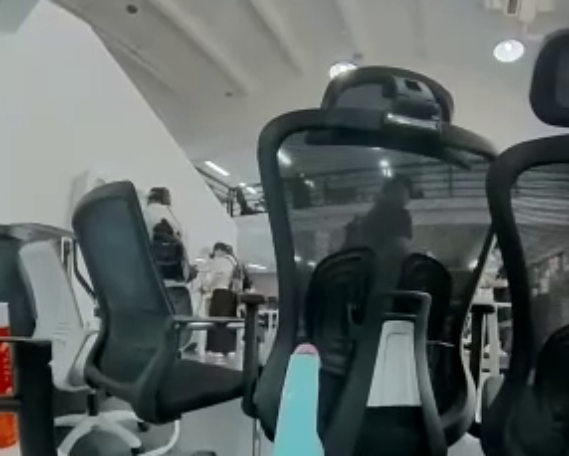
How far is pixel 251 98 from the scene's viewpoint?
21.274 feet

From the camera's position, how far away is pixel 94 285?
0.940m

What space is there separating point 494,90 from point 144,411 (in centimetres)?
627.0

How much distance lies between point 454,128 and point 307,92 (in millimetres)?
6004

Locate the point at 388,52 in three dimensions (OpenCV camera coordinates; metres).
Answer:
(1.791, -3.167, 5.110)

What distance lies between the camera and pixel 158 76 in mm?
6037

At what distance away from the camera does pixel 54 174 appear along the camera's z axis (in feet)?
8.103

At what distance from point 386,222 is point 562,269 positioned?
0.312 meters

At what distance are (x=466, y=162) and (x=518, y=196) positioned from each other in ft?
0.570

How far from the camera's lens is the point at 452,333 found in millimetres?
552

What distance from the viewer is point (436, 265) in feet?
1.872

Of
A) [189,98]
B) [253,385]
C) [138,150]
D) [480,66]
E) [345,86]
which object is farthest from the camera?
[189,98]

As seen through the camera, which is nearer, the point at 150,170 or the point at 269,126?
the point at 269,126

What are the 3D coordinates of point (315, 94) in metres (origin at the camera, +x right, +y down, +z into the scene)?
(0.588, -2.619, 5.922)

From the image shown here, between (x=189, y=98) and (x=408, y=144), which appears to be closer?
(x=408, y=144)

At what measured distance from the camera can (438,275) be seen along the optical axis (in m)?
0.571

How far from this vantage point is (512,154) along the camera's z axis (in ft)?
1.293

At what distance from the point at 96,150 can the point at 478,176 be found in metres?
3.458

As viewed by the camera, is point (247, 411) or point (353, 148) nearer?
point (353, 148)

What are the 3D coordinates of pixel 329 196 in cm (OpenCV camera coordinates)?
(8.2, -6.0, 56.4)

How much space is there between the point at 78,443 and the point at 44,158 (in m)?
2.462

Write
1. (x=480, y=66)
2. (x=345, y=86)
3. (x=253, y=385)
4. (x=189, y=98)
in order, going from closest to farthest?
(x=345, y=86), (x=253, y=385), (x=480, y=66), (x=189, y=98)

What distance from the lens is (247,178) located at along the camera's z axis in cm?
698.6
